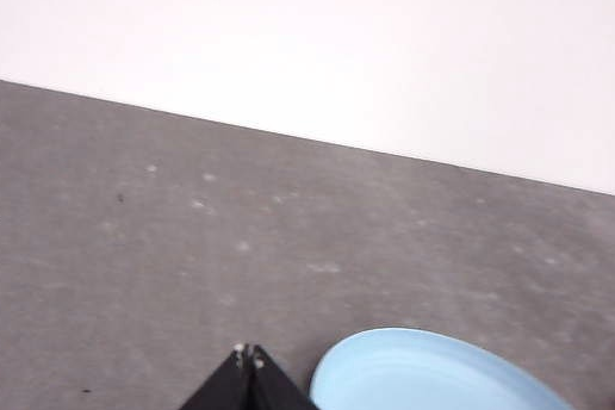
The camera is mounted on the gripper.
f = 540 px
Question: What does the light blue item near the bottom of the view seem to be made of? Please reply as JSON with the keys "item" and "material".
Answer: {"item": "light blue item", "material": "plastic"}

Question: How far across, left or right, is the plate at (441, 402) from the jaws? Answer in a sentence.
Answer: The left/right displacement of the plate at (441, 402) relative to the tool tip is 13.6 cm right.

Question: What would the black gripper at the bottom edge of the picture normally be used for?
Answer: It is normally used for grasping and holding objects.

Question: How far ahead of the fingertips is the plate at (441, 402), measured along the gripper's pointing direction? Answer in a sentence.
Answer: The axial distance from the jaws to the plate at (441, 402) is 20.7 cm.

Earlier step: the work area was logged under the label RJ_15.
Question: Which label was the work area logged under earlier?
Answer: RJ_15

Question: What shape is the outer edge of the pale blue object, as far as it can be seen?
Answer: Its visible edge is smoothly curved and rounded.

